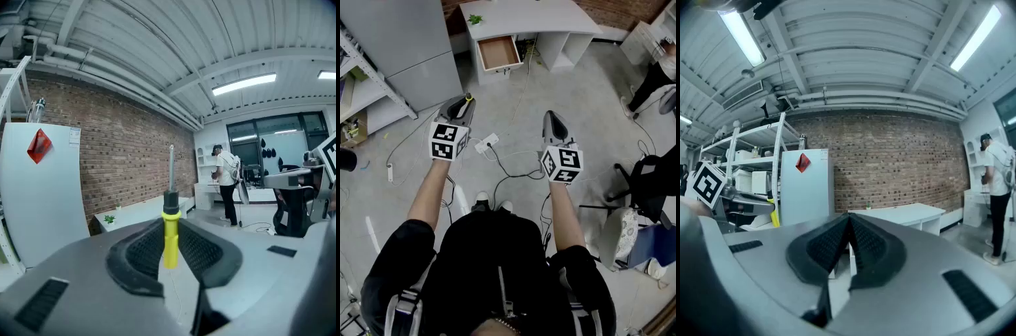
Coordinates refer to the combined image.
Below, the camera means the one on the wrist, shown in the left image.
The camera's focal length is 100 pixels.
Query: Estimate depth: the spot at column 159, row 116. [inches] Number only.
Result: 82.7
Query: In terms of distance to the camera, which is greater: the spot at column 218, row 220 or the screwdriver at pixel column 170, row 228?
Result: spot at column 218, row 220
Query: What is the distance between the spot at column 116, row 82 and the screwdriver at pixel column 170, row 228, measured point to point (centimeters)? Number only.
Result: 173.6
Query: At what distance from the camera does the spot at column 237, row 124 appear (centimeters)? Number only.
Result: 279.3
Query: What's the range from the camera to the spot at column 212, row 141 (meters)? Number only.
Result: 3.074
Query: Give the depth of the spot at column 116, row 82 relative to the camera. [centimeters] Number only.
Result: 109.5
